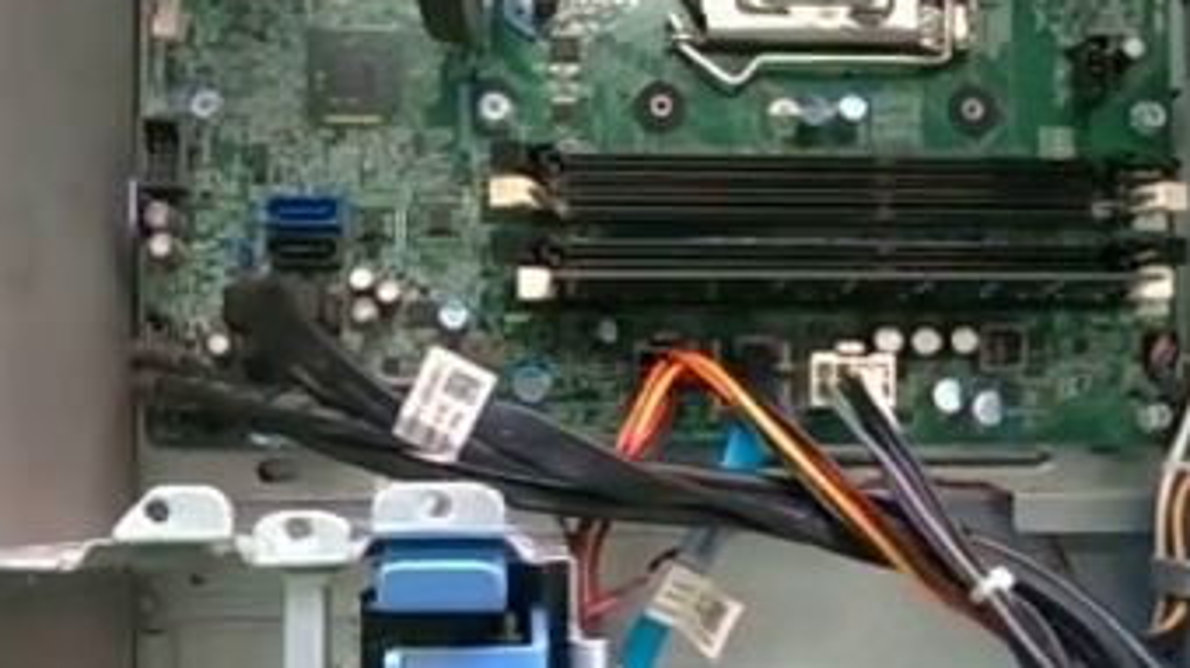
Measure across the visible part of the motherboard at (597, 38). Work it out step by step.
Physical span ≈ 24.3 cm
Opposite edges: (145, 38), (1170, 38)
Span in the image = 1170 - 145 = 1025 px
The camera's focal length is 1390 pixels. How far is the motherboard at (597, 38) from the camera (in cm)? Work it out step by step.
Depth = focal length * physical span / span in the image = 1390 * 24.3 / 1025 = 33.0 cm
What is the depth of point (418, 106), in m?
0.321
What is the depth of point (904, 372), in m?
0.324
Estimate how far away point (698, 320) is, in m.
0.319
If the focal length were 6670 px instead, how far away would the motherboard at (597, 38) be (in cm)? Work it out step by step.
Depth = focal length * physical span / span in the image = 6670 * 24.3 / 1025 = 158.1 cm
